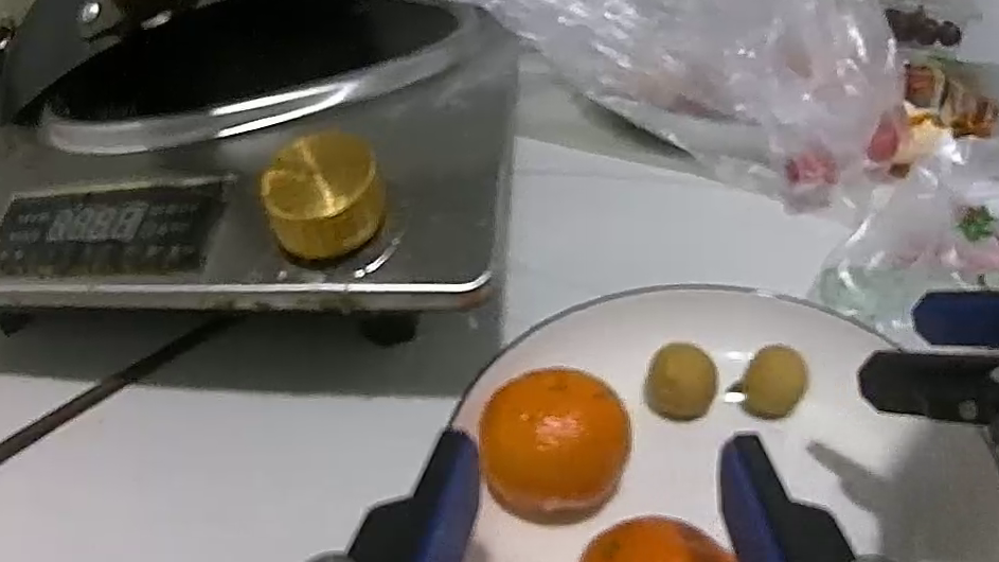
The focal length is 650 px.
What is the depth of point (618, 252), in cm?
33.0
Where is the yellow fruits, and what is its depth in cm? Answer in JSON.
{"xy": [679, 382], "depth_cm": 21.8}
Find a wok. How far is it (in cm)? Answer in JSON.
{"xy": [263, 59], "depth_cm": 27.4}
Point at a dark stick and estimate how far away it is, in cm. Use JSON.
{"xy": [56, 418], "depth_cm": 20.3}
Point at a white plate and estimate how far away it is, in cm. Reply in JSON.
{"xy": [915, 505], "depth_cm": 19.2}
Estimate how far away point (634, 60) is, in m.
0.39
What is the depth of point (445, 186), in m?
0.22
